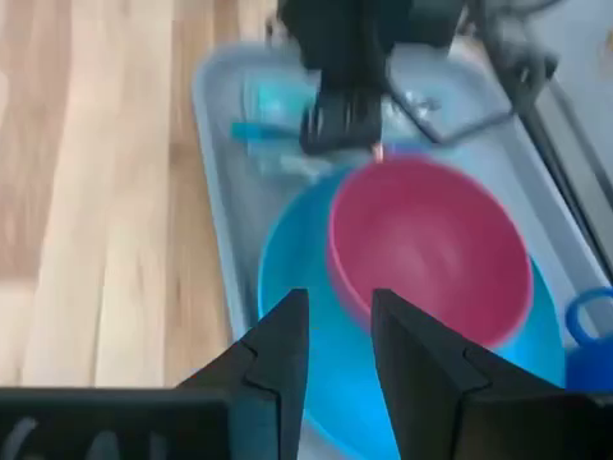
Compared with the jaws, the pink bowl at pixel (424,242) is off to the right.
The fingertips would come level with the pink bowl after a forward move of 22.9 cm.
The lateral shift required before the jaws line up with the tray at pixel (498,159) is 21.4 cm to the right.
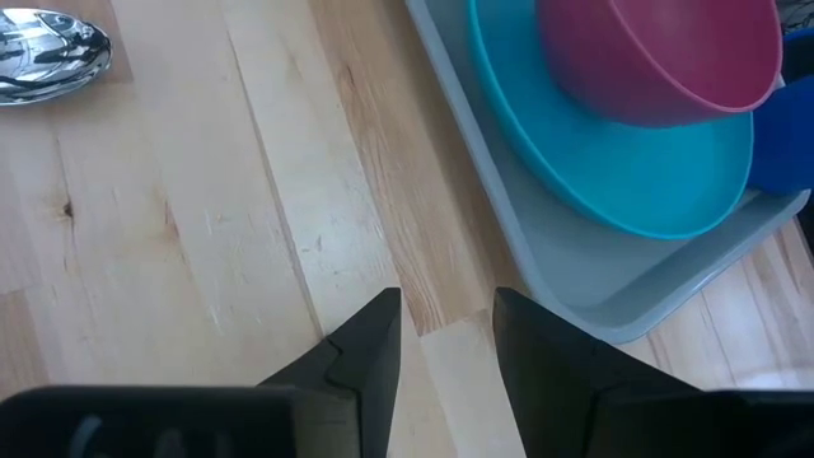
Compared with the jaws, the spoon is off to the left.
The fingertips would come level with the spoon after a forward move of 6.7 cm.
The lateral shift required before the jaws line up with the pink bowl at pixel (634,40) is 9.3 cm to the right.
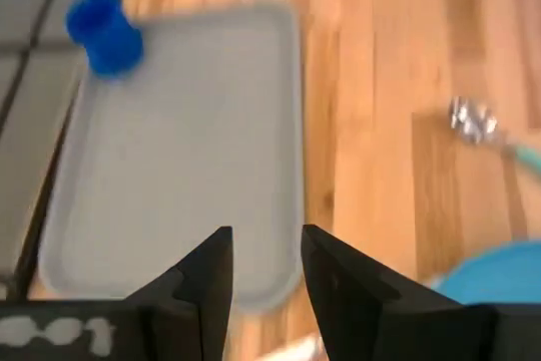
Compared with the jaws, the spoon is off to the right.
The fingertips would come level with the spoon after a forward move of 28.9 cm.
